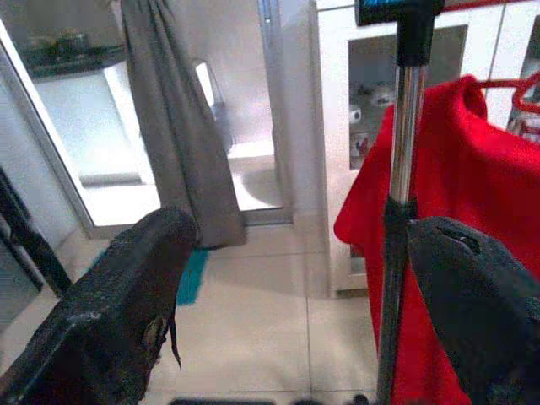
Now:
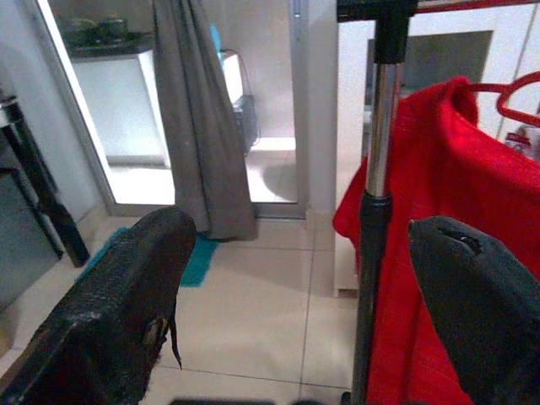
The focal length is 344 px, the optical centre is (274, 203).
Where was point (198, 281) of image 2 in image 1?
[191, 297]
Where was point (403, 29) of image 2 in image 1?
[429, 29]
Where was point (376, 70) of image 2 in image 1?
[399, 72]
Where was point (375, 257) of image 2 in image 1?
[400, 261]
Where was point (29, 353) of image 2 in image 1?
on the gripper
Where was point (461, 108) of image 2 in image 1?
[471, 104]
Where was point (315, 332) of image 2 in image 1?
[317, 336]
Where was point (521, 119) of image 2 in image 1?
[538, 112]
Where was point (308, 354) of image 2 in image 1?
[313, 359]
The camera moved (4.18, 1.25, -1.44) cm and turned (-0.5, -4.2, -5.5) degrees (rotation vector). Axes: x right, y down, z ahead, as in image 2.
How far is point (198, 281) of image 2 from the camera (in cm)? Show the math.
Match in image 1: (191, 297)
Lens distortion: small
Corrected for the turn = (191, 297) rotated by (0.5, 4.2, 5.5) degrees = (209, 285)
Parallax in x = 209 - 198 = 11 px
Pixels from centre = 209 - 274 = -65 px
Depth = (focal length * move right - pixels from centre * move ahead) / parallax = (344 * 4.18 - (-65) * (-1.44)) / 11 = (1437.92 - 93.6) / 11 = 1344.32 / 11 = 122.2 cm
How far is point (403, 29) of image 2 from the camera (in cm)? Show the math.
Match in image 1: (429, 29)
Lens distortion: small
Corrected for the turn = (429, 29) rotated by (0.5, 4.2, 5.5) degrees = (478, 36)
Parallax in x = 478 - 403 = 75 px
Pixels from centre = 478 - 274 = 204 px
Depth = (focal length * move right - pixels from centre * move ahead) / parallax = (344 * 4.18 - 204 * (-1.44)) / 75 = (1437.92 - (-293.76)) / 75 = 1731.68 / 75 = 23.1 cm
